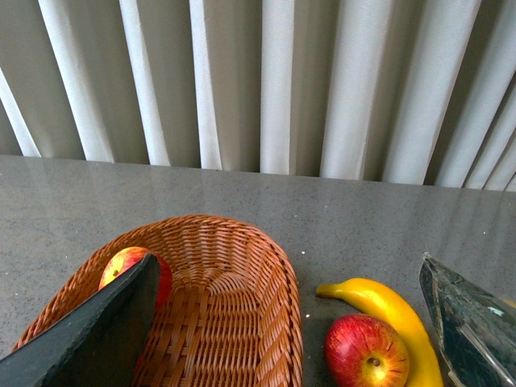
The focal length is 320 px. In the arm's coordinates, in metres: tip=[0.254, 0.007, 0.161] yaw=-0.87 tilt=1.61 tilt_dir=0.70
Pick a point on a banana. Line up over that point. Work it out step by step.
Banana: at (369, 296)
Spot straight below the gripper: below the picture
Offset right in the picture ~ 0.127 m
Offset up in the picture ~ 0.192 m
Picture right, in the arm's axes = (cos(yaw), sin(yaw)) = (cos(-0.87), sin(-0.87)) = (0.645, -0.764)
Picture up, in the arm's axes = (-sin(yaw), cos(yaw)) = (0.764, 0.645)
Move = offset right * picture right + offset up * picture up = 0.127 * (0.645, -0.764) + 0.192 * (0.764, 0.645) = (0.229, 0.027) m
Target = tip + move = (0.254, 0.007) + (0.229, 0.027) = (0.483, 0.034) m
Distance to move = sqrt(0.229**2 + 0.027**2) = 0.231 m
Already lined up (within 0.02 m)? 0.231 >= 0.02, so no
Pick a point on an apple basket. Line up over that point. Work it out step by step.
Apple basket: at (226, 330)
Spot straight below the gripper: below the picture
Offset right in the picture ~ -0.034 m
Offset up in the picture ~ 0.160 m
Picture right, in the arm's axes = (cos(yaw), sin(yaw)) = (cos(-0.87), sin(-0.87)) = (0.645, -0.764)
Picture up, in the arm's axes = (-sin(yaw), cos(yaw)) = (0.764, 0.645)
Move = offset right * picture right + offset up * picture up = -0.034 * (0.645, -0.764) + 0.160 * (0.764, 0.645) = (0.100, 0.129) m
Target = tip + move = (0.254, 0.007) + (0.100, 0.129) = (0.354, 0.136) m
Distance to move = sqrt(0.100**2 + 0.129**2) = 0.163 m
Already lined up (within 0.02 m)? 0.163 >= 0.02, so no
